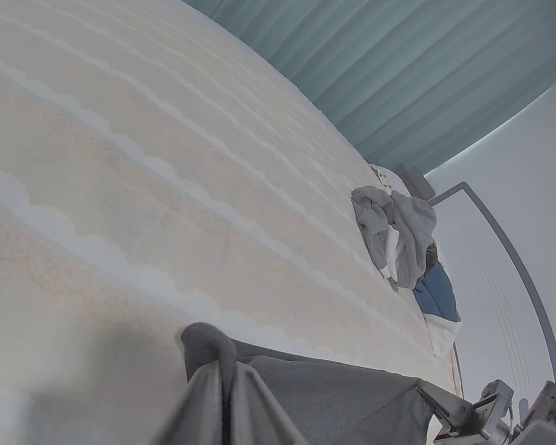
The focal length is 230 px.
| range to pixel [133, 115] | 6 inches |
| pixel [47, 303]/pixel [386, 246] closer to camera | pixel [47, 303] |
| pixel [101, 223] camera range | 4 inches |
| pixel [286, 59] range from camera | 47 inches |
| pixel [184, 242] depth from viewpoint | 5 inches |
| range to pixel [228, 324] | 5 inches |
